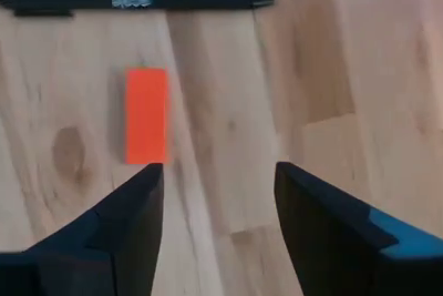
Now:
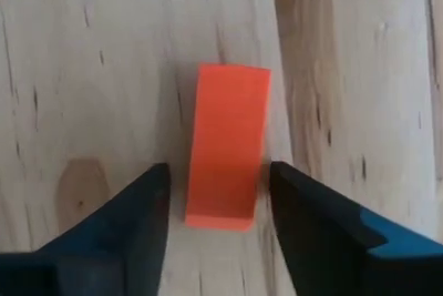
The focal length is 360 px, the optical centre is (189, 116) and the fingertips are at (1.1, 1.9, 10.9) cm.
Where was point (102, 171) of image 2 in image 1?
[78, 134]
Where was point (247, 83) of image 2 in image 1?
[154, 77]
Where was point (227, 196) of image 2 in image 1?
[149, 146]
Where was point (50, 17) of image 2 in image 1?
[47, 48]
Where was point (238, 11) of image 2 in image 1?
[149, 40]
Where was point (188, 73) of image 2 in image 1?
[122, 73]
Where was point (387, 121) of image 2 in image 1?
[241, 98]
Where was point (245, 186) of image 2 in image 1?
[157, 135]
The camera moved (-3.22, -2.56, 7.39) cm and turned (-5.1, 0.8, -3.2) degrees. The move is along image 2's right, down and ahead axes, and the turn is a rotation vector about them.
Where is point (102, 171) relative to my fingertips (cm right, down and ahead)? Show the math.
Same point in image 1: (78, 134)
Lens distortion: small
Without the rotation = (78, 134) rotated by (5.1, -0.8, 3.2) degrees = (72, 96)
Parallax in y = 96 - 171 = -75 px
Pixels from centre = 96 - 116 = -20 px
Depth = (focal length * move down - pixels from centre * move ahead) / parallax = (360 * (-2.56) - (-20) * 7.39) / (-75) = (-921.6 - (-147.8)) / (-75) = -773.8 / (-75) = 10.3 cm
Right of the camera = (x - centre x) * depth / focal length = (102 - 189) * 10.3 / 360 = -2.5 cm
Down from the camera = (y - centre y) * depth / focal length = (171 - 116) * 10.3 / 360 = 1.6 cm
From the fingertips = (right, down, depth) - fingertips = (-2.5, 1.6, 10.3) - (1.1, 1.9, 10.9) = (-3.6, -0.3, -0.6) cm
Between the fingers? maybe
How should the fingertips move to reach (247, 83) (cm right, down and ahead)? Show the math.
Same point in image 1: (154, 77)
Lens distortion: small
Without the rotation = (154, 77) rotated by (5.1, -0.8, 3.2) degrees = (152, 42)
Parallax in x = 152 - 247 = -95 px
Pixels from centre = 152 - 189 = -37 px
Depth = (focal length * move right - pixels from centre * move ahead) / parallax = (360 * (-3.22) - (-37) * 7.39) / (-95) = (-1159.2 - (-273.43)) / (-95) = -885.77 / (-95) = 9.3 cm
Right of the camera = (x - centre x) * depth / focal length = (247 - 189) * 9.3 / 360 = 1.5 cm
Down from the camera = (y - centre y) * depth / focal length = (83 - 116) * 9.3 / 360 = -0.9 cm
From the fingertips = (right, down, depth) - fingertips = (1.5, -0.9, 9.3) - (1.1, 1.9, 10.9) = (0.4, -2.8, -1.6) cm
Between the fingers? no
